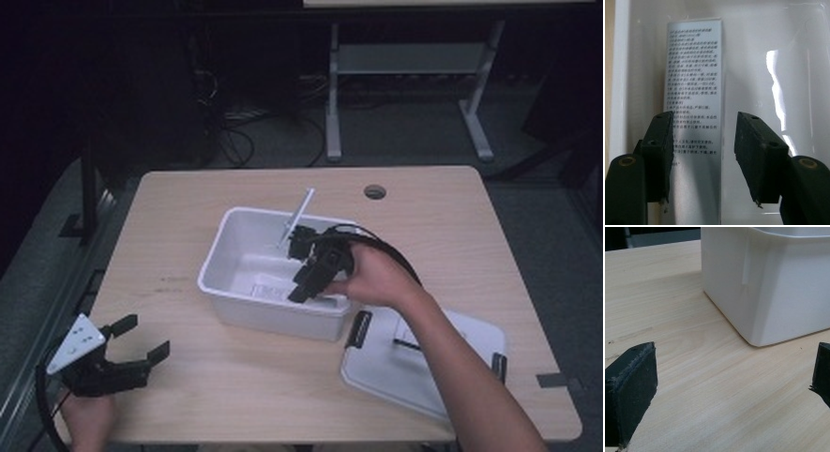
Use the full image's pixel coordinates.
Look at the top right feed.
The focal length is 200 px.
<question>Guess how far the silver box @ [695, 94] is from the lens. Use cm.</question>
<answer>I'd estimate 12 centimeters.</answer>
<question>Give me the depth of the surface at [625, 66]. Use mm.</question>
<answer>Somewhere near 86 millimeters.</answer>
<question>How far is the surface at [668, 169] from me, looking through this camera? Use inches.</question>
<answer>Close to 3 inches.</answer>
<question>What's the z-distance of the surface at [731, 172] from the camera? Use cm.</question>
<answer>It's about 20 centimeters away.</answer>
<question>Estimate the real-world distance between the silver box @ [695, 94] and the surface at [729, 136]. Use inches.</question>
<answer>About 4 inches apart.</answer>
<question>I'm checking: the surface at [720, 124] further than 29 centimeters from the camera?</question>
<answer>no</answer>
